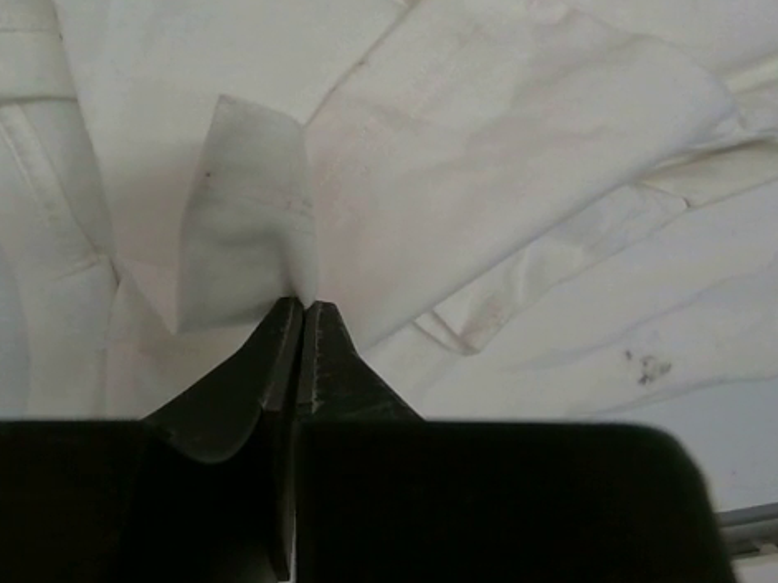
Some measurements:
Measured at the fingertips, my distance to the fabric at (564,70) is 13.9 cm.
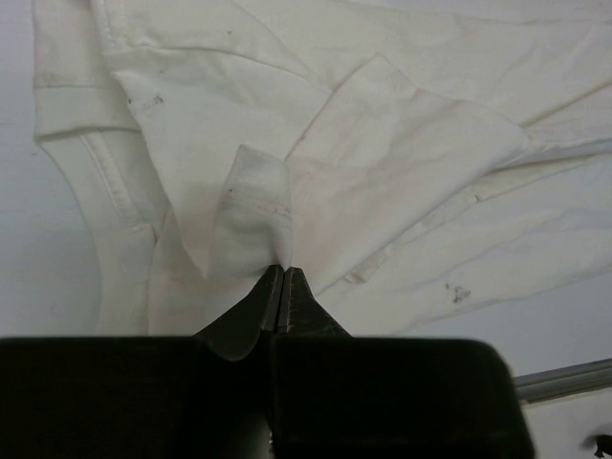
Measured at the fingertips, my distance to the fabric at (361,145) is 10.9 cm.
